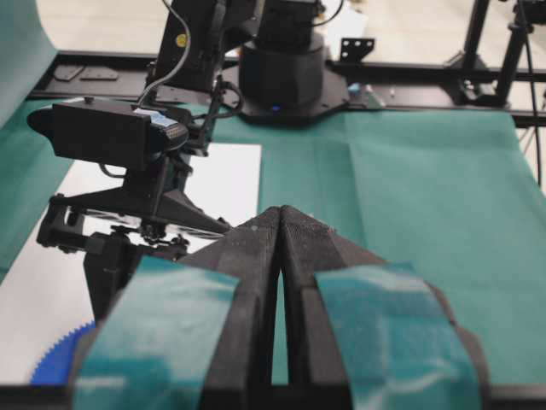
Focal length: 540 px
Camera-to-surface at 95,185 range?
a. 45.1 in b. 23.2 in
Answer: b. 23.2 in
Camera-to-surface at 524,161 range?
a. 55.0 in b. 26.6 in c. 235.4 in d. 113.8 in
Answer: b. 26.6 in
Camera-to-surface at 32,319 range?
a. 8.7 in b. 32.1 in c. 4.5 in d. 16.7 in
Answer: d. 16.7 in
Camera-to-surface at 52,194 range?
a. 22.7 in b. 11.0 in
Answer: a. 22.7 in
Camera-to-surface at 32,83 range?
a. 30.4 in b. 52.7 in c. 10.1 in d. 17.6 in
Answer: a. 30.4 in
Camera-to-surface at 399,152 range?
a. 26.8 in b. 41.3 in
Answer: a. 26.8 in
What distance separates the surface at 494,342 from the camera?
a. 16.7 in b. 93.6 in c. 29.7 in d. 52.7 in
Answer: a. 16.7 in
